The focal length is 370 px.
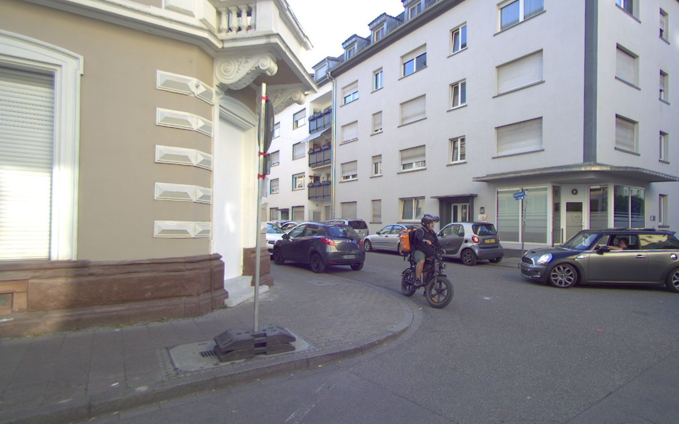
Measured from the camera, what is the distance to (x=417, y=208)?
2108 centimetres

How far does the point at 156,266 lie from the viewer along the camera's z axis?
543 centimetres

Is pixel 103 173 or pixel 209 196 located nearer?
pixel 103 173

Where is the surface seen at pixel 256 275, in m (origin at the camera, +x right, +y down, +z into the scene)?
(-1.76, 1.29, 7.77)

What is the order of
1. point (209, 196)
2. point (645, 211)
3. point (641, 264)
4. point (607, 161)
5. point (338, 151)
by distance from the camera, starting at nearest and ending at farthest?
1. point (209, 196)
2. point (641, 264)
3. point (607, 161)
4. point (645, 211)
5. point (338, 151)

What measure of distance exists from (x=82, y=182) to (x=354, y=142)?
2188cm

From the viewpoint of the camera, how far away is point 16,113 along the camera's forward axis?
4.89 metres

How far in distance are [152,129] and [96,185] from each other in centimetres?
107

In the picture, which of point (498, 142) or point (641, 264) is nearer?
point (641, 264)

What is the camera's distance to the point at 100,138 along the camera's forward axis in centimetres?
517

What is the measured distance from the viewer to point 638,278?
27.4ft

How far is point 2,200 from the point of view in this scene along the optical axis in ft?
15.8

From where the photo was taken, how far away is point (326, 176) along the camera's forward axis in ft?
107

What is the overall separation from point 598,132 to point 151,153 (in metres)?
15.3

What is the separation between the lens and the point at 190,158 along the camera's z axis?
5.77 m

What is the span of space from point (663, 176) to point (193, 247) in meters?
18.9

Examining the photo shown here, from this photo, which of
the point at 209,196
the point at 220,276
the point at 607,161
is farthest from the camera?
the point at 607,161

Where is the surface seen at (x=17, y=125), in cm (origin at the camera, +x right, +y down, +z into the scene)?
(-423, -109, 490)

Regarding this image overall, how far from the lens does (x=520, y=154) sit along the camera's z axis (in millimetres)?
15618

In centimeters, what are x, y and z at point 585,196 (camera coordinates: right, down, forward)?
(1237, -74, 1835)

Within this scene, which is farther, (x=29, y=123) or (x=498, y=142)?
(x=498, y=142)

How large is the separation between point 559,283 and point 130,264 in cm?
896

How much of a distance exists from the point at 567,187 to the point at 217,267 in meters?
14.6
